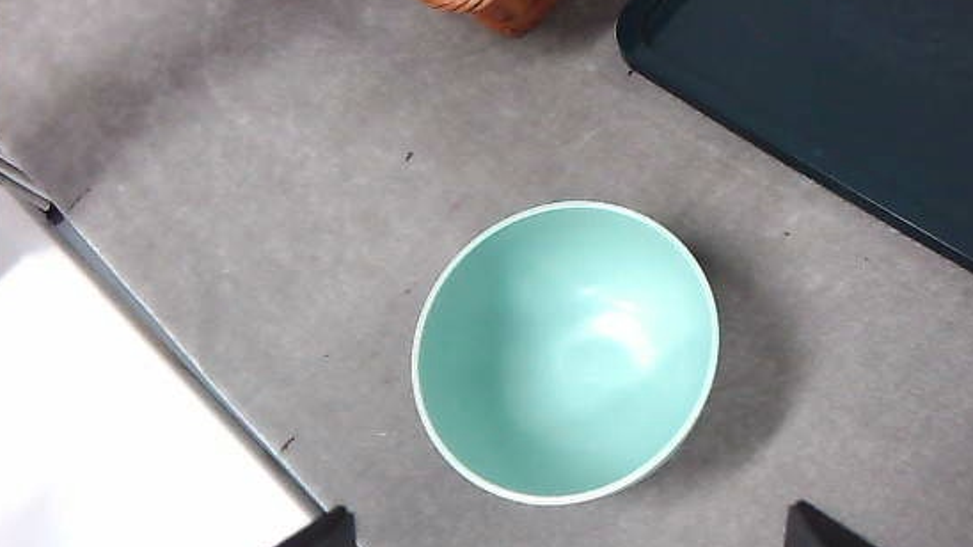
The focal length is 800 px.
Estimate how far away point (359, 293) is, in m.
0.397
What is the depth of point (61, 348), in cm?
43.4
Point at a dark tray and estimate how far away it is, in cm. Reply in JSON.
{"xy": [909, 77], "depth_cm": 35.7}
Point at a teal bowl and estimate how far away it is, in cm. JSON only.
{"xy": [567, 354], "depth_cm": 35.0}
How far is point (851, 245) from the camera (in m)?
0.340
